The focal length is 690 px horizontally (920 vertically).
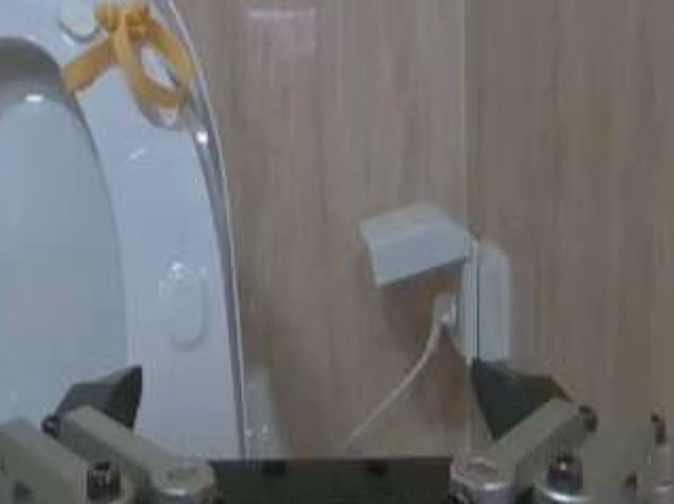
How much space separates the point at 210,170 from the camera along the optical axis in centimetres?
53.3

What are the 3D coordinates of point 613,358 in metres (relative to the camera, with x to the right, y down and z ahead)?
(0.216, 0.061, 0.561)

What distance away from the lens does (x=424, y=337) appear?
0.899 meters

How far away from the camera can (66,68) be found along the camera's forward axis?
20.44 inches

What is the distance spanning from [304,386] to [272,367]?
4.4 centimetres

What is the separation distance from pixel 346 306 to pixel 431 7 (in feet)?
0.985

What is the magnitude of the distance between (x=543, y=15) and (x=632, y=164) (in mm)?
176

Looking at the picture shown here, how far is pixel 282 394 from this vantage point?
88.4cm

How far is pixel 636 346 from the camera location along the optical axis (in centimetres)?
52.6

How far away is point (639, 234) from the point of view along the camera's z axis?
51.5 centimetres

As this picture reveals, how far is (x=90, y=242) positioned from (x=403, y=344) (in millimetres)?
453

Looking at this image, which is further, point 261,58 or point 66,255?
point 261,58

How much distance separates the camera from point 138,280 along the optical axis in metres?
0.513

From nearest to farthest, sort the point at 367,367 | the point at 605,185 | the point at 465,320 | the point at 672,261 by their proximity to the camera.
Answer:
the point at 672,261 → the point at 605,185 → the point at 465,320 → the point at 367,367

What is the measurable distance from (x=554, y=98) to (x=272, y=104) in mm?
347

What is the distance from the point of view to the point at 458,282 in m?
0.770

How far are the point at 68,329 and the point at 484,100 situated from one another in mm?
496

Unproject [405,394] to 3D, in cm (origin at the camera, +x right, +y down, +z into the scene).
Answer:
(8.8, 13.6, 90.5)

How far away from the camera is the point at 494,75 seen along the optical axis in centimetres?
77.4

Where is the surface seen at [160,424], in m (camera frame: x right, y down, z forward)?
(-0.130, 0.095, 0.509)

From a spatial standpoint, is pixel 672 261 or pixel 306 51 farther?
pixel 306 51

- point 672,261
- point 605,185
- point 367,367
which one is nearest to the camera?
point 672,261

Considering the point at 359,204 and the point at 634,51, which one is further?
the point at 359,204
